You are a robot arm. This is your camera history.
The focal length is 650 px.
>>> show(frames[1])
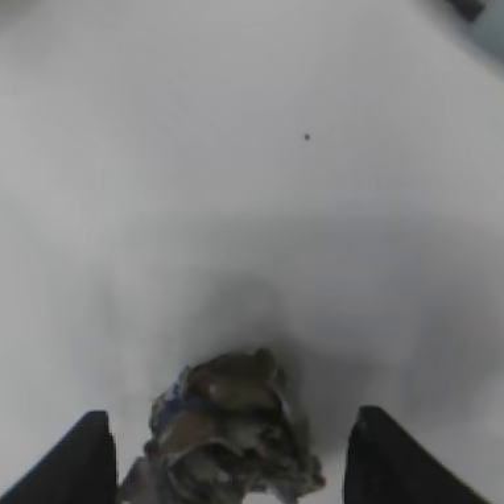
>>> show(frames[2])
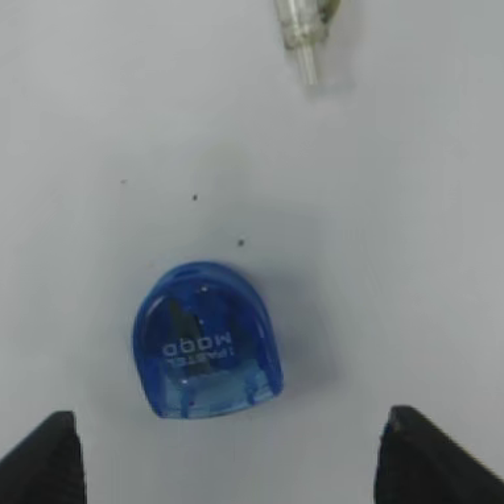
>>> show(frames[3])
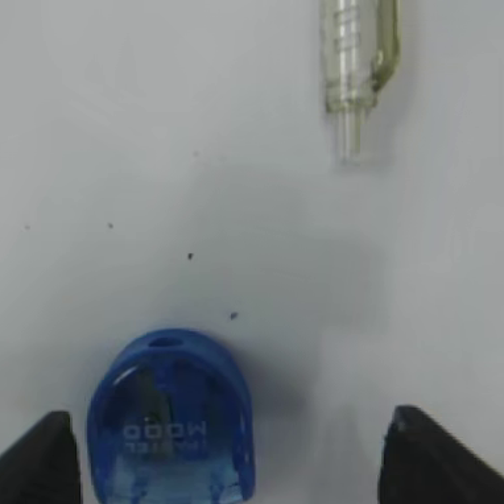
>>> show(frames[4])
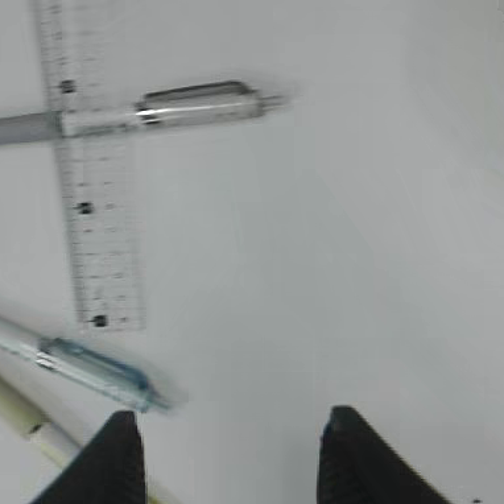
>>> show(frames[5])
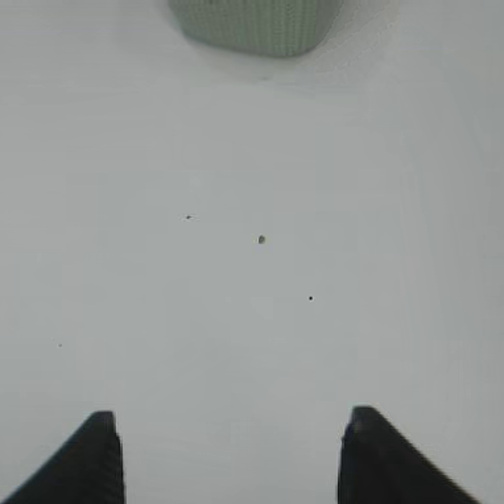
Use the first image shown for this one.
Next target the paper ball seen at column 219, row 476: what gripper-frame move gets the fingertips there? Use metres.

left 0.002 m; down 0.002 m; back 0.011 m

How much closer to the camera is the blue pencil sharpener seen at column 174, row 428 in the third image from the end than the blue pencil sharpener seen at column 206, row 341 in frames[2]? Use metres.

0.026 m

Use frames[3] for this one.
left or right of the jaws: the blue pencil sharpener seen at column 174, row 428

left

